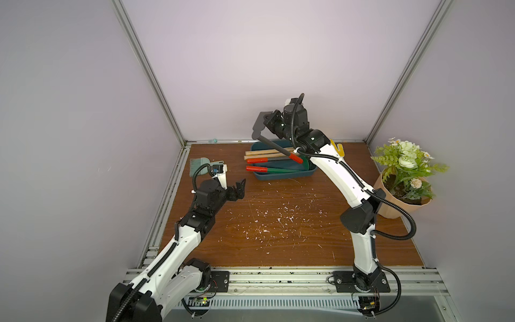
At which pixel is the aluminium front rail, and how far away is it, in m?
(265, 286), 0.743 m
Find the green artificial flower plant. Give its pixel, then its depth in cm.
(406, 168), 73.3 cm
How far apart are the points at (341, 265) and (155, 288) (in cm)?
67.7
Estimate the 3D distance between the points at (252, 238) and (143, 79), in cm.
88.8
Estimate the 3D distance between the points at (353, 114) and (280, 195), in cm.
61.7
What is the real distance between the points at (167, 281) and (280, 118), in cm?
56.0
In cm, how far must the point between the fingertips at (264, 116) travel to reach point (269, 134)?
8.5
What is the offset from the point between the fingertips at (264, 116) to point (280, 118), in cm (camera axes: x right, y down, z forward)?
5.7, 2.5, -8.6
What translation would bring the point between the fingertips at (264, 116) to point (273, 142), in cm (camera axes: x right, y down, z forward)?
3.8, 9.6, 7.0
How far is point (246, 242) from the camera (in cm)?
85.2
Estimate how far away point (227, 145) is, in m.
1.24
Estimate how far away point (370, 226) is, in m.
0.56
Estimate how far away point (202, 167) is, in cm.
56.6
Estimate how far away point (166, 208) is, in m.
0.98
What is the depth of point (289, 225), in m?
0.89
